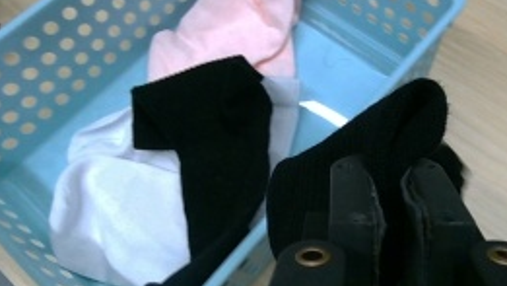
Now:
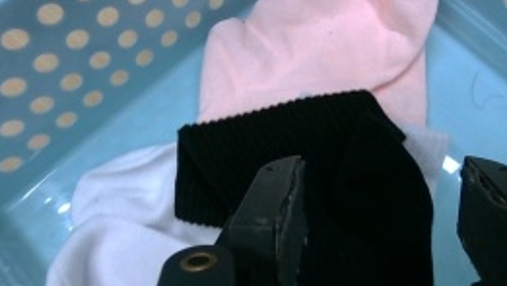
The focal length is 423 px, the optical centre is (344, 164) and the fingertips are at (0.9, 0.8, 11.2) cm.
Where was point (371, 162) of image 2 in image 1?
[239, 89]
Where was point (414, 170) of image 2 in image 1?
[263, 92]
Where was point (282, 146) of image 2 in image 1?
[192, 91]
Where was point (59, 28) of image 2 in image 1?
[56, 36]
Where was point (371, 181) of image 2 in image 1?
[240, 100]
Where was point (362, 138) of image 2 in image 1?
[234, 78]
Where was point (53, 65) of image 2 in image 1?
[53, 60]
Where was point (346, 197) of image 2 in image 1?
[227, 111]
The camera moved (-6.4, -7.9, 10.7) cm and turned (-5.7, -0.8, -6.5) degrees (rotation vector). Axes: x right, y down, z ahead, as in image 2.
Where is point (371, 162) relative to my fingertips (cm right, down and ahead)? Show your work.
Match in image 1: (239, 89)
Lens distortion: small
Without the rotation = (239, 89) rotated by (5.7, 0.8, 6.5) degrees = (255, 34)
Disparity in y = 34 - 162 = -128 px
Pixels from centre = 34 - 164 = -130 px
Depth = (focal length × move down - pixels from centre × move ahead) / disparity = (423 × (-7.9) - (-130) × 10.7) / (-128) = (-3341.7 - (-1391)) / (-128) = -1950.7 / (-128) = 15.2 cm
Right of the camera = (x - centre x) × depth / focal length = (371 - 344) × 15.2 / 423 = 1.0 cm
Down from the camera = (y - centre y) × depth / focal length = (162 - 164) × 15.2 / 423 = -0.1 cm
From the fingertips = (right, down, depth) - fingertips = (1.0, -0.1, 15.2) - (0.9, 0.8, 11.2) = (0.1, -0.9, 4.0) cm
Is that point where the fingertips would close? no
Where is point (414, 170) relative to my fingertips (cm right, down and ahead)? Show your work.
Match in image 1: (263, 92)
Lens distortion: small
Without the rotation = (263, 92) rotated by (5.7, 0.8, 6.5) degrees = (279, 39)
Disparity in x = 279 - 414 = -135 px
Pixels from centre = 279 - 344 = -65 px
Depth = (focal length × move right - pixels from centre × move ahead) / disparity = (423 × (-6.4) - (-65) × 10.7) / (-135) = (-2707.2 - (-695.5)) / (-135) = -2011.7 / (-135) = 14.9 cm
Right of the camera = (x - centre x) × depth / focal length = (414 - 344) × 14.9 / 423 = 2.5 cm
Down from the camera = (y - centre y) × depth / focal length = (170 - 164) × 14.9 / 423 = 0.2 cm
From the fingertips = (right, down, depth) - fingertips = (2.5, 0.2, 14.9) - (0.9, 0.8, 11.2) = (1.6, -0.6, 3.7) cm
Is that point where the fingertips would close? no
